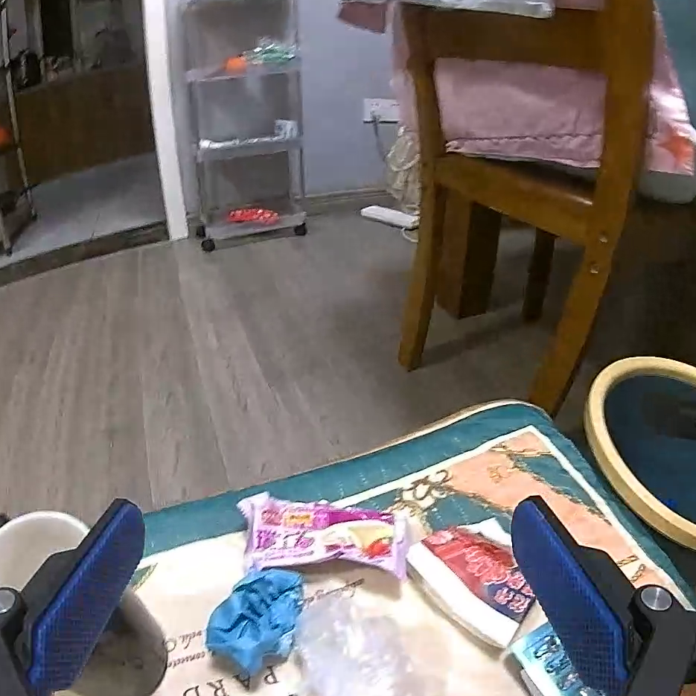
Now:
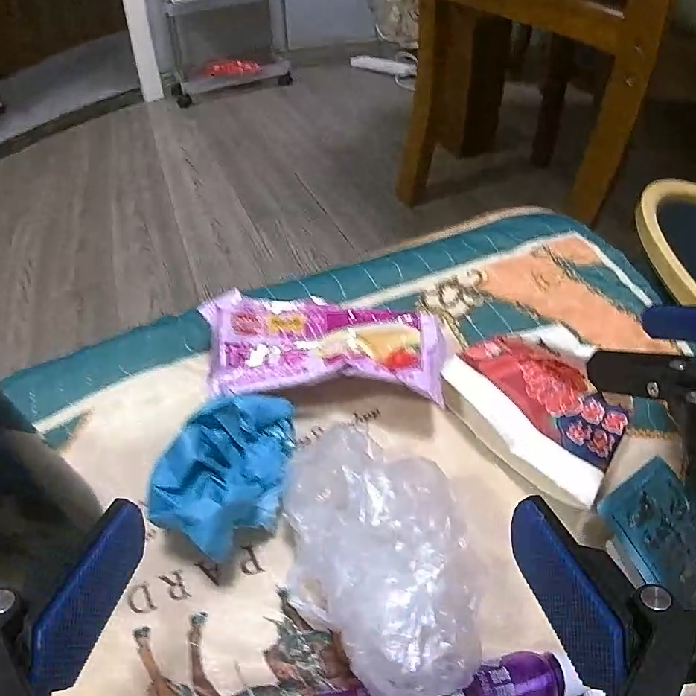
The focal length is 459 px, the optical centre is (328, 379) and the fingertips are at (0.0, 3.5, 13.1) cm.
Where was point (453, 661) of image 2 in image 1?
out of view
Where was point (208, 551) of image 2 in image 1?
[247, 669]
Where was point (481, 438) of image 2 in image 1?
[433, 599]
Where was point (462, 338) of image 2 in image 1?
[427, 525]
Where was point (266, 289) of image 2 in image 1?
[286, 483]
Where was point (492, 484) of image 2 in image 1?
[438, 631]
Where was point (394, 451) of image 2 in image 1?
[369, 610]
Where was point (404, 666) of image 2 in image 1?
out of view
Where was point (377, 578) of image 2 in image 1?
[352, 688]
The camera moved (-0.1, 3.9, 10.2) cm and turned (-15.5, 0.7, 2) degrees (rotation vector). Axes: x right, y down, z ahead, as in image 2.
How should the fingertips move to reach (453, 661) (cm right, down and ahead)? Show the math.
In image 1: out of view, so can't triangulate
Depth ≈ 12.1 cm
Right of the camera ≈ 3.9 cm
Down from the camera ≈ 8.9 cm
From the fingertips = (right, down, depth) - fingertips = (3.9, 8.9, 12.1) - (0.0, 3.5, 13.1) = (3.9, 5.4, -1.0) cm
Between the fingers? no
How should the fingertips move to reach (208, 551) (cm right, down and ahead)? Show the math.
In image 1: (247, 669)
Lens distortion: too large to triangulate
Depth ≈ 14.8 cm
Right of the camera ≈ -4.2 cm
Down from the camera ≈ 6.0 cm
From the fingertips = (right, down, depth) - fingertips = (-4.2, 6.0, 14.8) - (0.0, 3.5, 13.1) = (-4.2, 2.5, 1.7) cm
Between the fingers? no
